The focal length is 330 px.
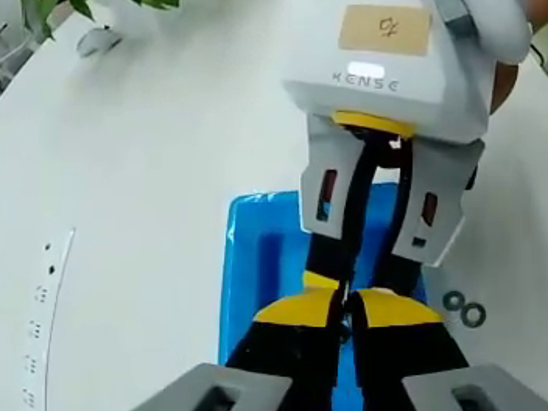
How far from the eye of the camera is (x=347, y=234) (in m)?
0.162

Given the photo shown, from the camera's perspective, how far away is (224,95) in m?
0.378

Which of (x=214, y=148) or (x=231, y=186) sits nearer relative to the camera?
(x=231, y=186)

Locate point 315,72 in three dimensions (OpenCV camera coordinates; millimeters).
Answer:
(11, -37, 86)

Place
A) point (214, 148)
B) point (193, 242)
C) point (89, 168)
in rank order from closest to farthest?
point (193, 242) → point (214, 148) → point (89, 168)

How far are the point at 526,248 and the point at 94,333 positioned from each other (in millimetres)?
380

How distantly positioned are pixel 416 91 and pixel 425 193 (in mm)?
74

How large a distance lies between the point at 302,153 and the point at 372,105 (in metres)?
0.223

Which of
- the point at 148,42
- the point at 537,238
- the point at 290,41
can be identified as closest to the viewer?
the point at 537,238

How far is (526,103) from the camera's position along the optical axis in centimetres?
26.7

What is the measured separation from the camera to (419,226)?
14.1 cm

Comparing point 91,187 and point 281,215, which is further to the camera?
point 91,187

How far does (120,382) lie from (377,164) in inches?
10.59

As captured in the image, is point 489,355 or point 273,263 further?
point 273,263

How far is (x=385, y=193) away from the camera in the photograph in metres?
0.210

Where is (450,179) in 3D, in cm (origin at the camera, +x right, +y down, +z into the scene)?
(7.8, -0.9, 13.0)

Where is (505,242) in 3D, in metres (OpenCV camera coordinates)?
(0.178, 0.037, 0.212)

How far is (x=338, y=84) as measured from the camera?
8.4 centimetres

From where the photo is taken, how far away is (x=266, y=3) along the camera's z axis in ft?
1.619

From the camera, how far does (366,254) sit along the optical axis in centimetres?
24.0

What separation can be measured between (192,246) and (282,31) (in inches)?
13.05

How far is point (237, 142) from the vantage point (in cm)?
33.3

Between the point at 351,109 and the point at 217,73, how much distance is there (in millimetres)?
362
